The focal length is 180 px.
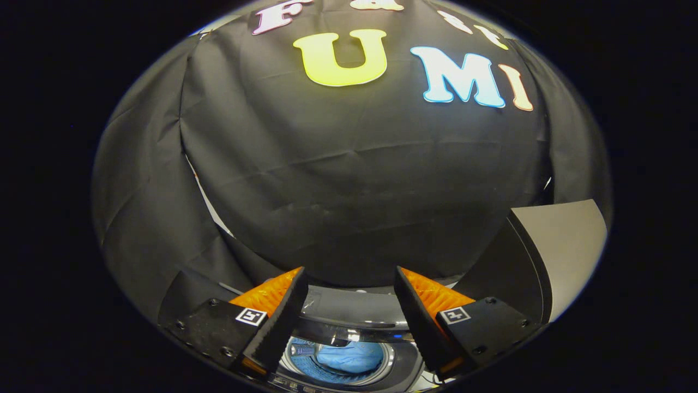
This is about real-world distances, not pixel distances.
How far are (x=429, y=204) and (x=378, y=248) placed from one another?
0.347 metres

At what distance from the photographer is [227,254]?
563 mm

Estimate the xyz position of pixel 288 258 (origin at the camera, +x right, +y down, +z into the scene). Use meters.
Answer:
(-0.323, 0.310, 0.799)

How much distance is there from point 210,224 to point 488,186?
119.0 cm

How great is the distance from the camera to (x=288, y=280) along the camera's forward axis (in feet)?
0.394

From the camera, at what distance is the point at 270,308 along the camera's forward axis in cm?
7.8

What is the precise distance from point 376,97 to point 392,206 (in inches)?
19.22

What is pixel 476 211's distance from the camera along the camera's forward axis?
0.740m

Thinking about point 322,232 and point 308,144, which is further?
point 322,232

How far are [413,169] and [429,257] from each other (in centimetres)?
61.2

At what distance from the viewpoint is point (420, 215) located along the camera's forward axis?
0.756m

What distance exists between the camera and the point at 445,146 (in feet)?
1.901

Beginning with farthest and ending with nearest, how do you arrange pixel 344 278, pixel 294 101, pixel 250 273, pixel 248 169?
1. pixel 344 278
2. pixel 250 273
3. pixel 248 169
4. pixel 294 101

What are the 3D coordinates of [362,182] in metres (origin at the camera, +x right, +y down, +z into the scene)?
(0.034, -0.095, 0.672)

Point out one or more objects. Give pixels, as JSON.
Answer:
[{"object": "washing machine", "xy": [354, 311]}]

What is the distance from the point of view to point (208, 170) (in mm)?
470

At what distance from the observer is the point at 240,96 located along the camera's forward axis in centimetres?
40.2

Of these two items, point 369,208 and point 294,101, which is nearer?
point 294,101
